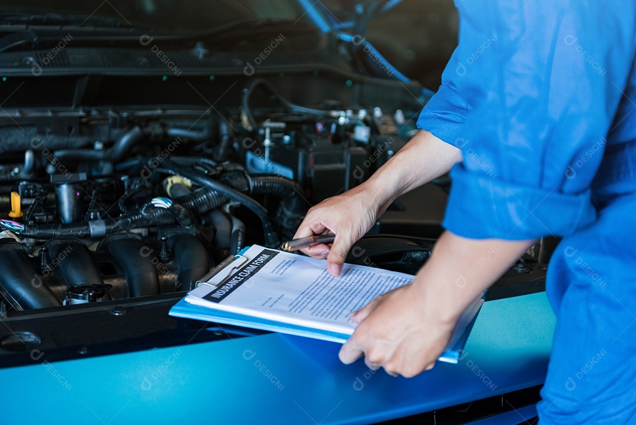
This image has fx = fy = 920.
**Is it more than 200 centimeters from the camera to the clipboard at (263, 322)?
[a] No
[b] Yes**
[a] No

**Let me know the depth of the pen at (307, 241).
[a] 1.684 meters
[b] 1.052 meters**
[b] 1.052 meters

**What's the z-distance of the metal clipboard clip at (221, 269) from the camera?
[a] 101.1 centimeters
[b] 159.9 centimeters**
[a] 101.1 centimeters

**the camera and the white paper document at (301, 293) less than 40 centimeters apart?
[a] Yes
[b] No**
[b] No

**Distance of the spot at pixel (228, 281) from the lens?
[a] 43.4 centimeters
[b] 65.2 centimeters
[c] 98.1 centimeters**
[c] 98.1 centimeters

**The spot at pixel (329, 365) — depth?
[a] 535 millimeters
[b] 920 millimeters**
[b] 920 millimeters

